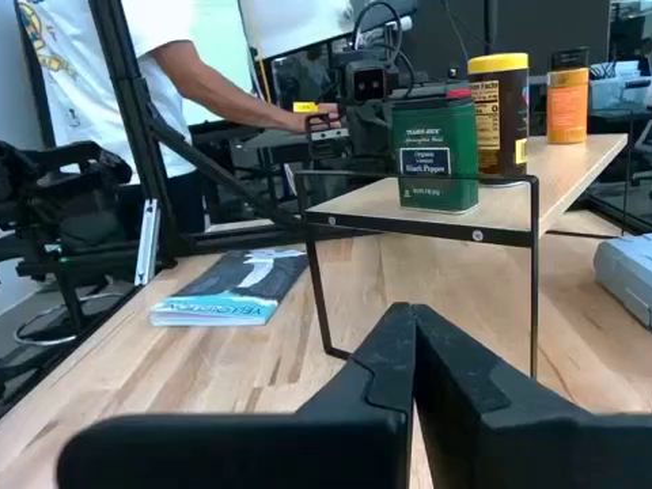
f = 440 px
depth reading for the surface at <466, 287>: 0.520 meters
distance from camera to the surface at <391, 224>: 0.316 meters
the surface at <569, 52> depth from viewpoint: 0.508 meters
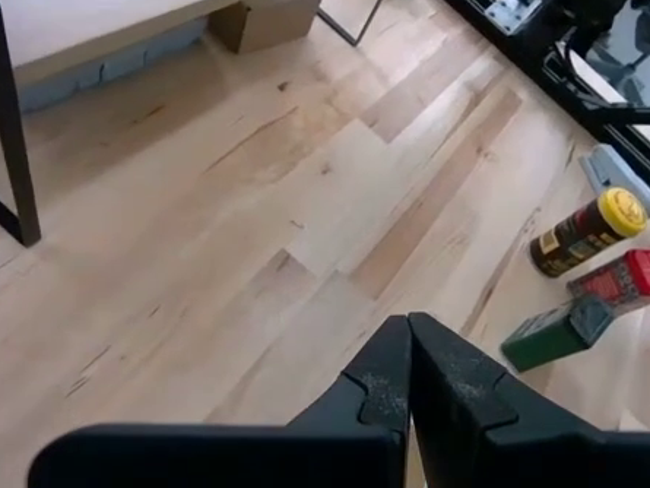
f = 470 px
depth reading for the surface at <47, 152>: 0.350 meters
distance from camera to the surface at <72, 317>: 0.305 meters
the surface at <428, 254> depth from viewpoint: 0.444 meters
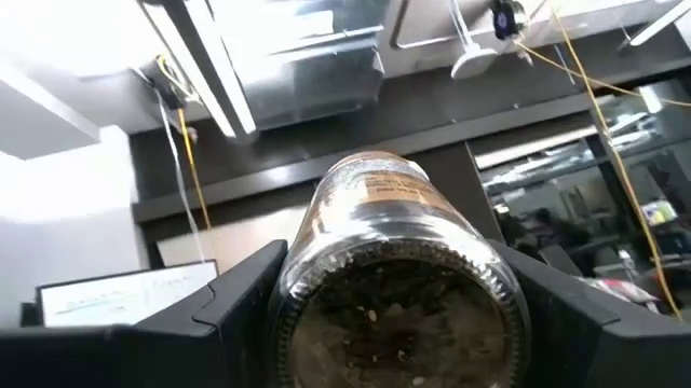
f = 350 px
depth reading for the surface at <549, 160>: 3.624 meters
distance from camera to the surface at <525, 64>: 3.919 meters
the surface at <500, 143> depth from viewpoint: 3.680 meters
